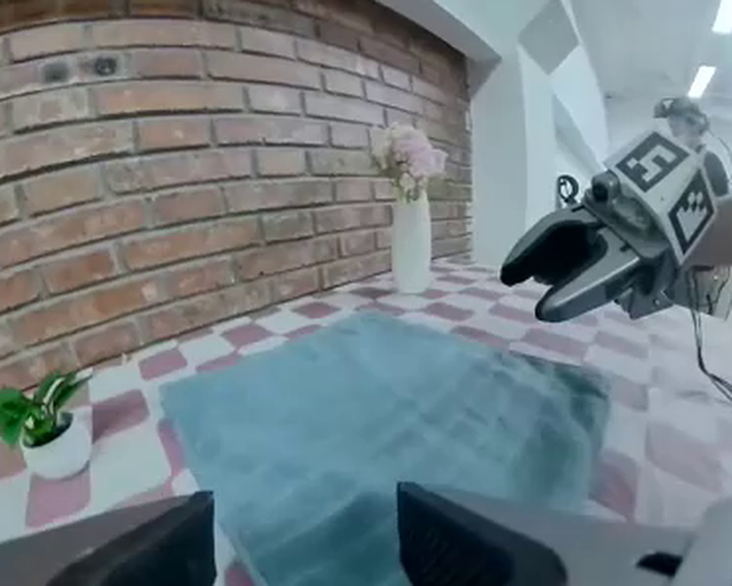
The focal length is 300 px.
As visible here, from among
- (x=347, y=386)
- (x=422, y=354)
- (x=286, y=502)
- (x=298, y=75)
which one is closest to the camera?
(x=286, y=502)

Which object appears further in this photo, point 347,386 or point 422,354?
point 422,354

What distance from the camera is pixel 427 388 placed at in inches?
11.28

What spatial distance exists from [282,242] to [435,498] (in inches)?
20.96

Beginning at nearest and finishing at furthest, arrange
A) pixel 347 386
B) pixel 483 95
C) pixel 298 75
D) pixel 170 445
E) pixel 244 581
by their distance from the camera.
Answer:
pixel 244 581, pixel 170 445, pixel 347 386, pixel 298 75, pixel 483 95

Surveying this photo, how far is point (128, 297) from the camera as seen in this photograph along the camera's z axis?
1.186 ft

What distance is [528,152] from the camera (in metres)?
0.93

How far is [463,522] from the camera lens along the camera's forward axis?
0.202 ft

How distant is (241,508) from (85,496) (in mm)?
137

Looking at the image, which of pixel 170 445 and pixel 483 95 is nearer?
pixel 170 445

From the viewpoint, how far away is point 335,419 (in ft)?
0.79

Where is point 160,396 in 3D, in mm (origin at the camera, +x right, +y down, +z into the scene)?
(-228, 112, 267)

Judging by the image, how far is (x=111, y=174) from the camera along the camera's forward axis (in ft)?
1.05

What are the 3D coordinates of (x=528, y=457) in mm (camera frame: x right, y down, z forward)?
(128, 118, 198)

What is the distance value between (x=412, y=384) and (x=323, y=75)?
0.62m

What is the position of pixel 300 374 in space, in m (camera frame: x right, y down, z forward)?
(-0.071, 0.089, 0.311)

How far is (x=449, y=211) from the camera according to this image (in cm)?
98.6

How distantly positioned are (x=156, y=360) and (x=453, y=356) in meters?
0.40

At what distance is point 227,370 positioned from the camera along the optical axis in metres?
0.32

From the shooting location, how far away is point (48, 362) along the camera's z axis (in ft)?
0.89

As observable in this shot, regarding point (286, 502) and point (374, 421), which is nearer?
point (286, 502)

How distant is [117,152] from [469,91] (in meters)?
1.10

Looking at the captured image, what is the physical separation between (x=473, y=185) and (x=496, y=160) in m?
0.12
